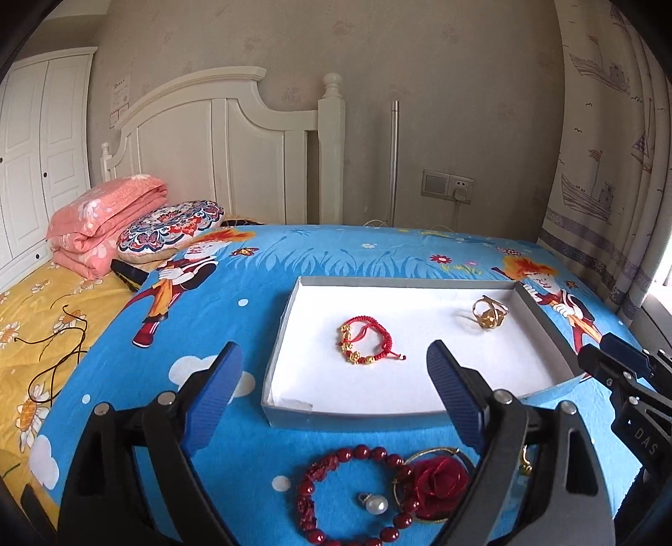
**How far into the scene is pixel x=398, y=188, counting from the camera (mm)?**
803 mm

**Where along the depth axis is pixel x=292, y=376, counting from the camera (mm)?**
205 mm

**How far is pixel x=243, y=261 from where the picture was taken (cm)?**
39 cm

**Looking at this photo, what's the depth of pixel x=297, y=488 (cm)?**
12 cm

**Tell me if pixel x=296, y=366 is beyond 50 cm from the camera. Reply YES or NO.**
NO

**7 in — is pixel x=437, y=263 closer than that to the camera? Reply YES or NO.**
NO

